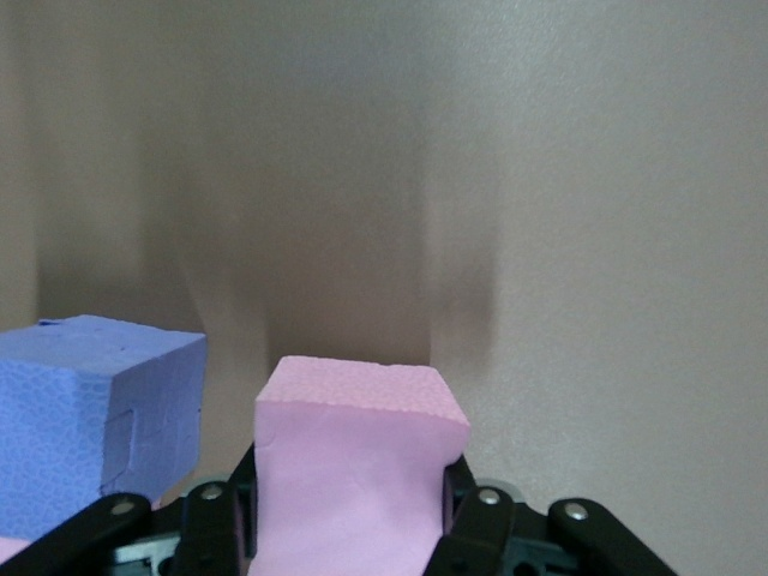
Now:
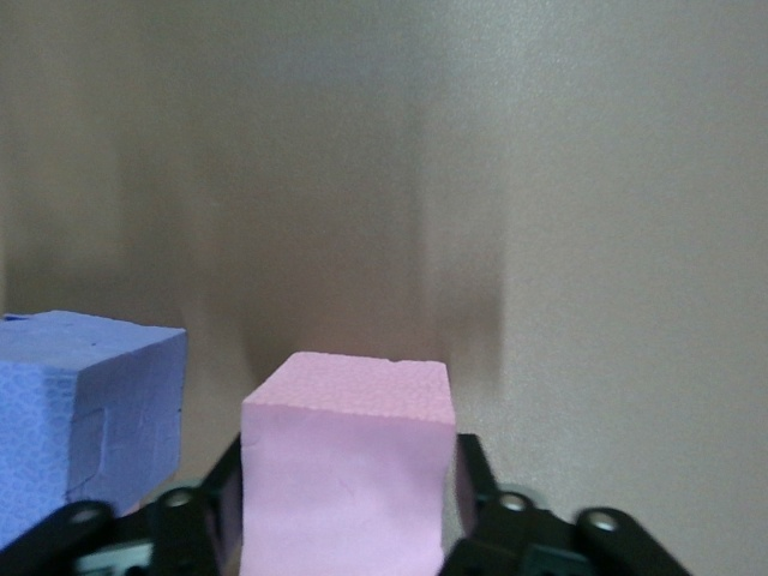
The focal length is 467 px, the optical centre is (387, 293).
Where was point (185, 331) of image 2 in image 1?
[205, 336]
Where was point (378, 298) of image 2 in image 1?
[387, 307]
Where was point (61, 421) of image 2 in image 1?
[97, 422]
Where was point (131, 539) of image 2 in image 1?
on the gripper
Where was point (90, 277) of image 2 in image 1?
[116, 284]
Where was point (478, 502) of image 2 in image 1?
on the gripper
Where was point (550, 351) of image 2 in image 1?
[550, 359]
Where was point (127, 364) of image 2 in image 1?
[154, 368]
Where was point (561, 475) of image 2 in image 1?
[559, 477]
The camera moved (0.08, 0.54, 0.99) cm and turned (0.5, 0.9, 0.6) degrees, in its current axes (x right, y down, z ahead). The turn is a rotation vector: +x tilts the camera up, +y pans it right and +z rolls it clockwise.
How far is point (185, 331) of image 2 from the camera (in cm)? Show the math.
Match in image 1: (205, 336)
Lens distortion: small
With the camera's turn undone = (205, 336) rotated by (-0.5, -0.9, -0.6) degrees = (197, 342)
Parallax in x = 197 - 185 = 12 px
Pixels from centre = 197 - 387 = -190 px
Depth = (focal length * move right - pixels from centre * move ahead) / parallax = (467 * 0.08 - (-190) * 0.99) / 12 = (37.36 - (-188.1)) / 12 = 225.46 / 12 = 18.8 cm
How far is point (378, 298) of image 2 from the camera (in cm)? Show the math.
Match in image 1: (387, 307)
Lens distortion: small
With the camera's turn undone = (387, 307) rotated by (-0.5, -0.9, -0.6) degrees = (380, 311)
Parallax in y = 311 - 298 = 13 px
Pixels from centre = 311 - 293 = 18 px
Depth = (focal length * move down - pixels from centre * move ahead) / parallax = (467 * 0.54 - 18 * 0.99) / 13 = (252.18 - 17.82) / 13 = 234.36 / 13 = 18.0 cm
